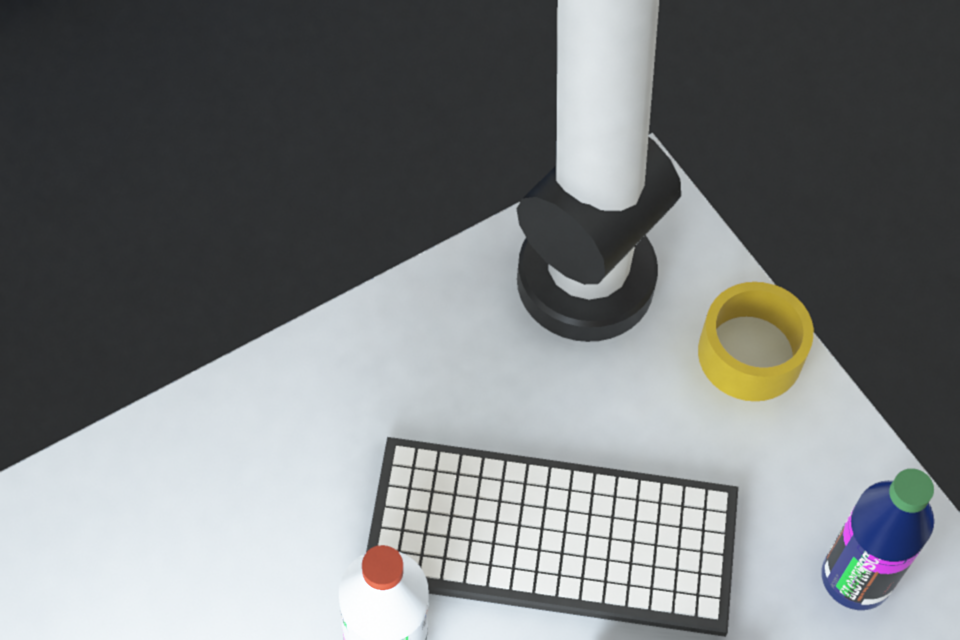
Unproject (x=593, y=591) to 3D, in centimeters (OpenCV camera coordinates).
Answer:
(9.2, 22.1, 141.6)

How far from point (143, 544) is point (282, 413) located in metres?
0.163

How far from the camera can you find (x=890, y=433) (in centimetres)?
151.3

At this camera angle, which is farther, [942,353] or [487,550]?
[942,353]

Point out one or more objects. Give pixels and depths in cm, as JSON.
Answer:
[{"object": "bottle", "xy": [880, 540], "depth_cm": 131.8}]

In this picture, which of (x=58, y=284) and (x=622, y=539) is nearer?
(x=622, y=539)

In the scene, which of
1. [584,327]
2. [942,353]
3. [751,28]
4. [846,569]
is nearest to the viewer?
[846,569]

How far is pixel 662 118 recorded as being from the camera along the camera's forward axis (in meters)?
2.471

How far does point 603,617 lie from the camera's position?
141.8cm

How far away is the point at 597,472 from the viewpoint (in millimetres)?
1471

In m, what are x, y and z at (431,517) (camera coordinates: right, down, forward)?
(-0.040, 0.164, 1.443)

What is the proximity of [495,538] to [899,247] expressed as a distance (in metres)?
1.132

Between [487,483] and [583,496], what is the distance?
3.19 inches

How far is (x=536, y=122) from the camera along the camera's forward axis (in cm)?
246.1

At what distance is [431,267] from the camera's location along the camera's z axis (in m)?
1.578

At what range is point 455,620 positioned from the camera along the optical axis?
141.8 cm

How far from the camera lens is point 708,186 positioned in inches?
95.22

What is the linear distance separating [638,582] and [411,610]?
0.231 meters
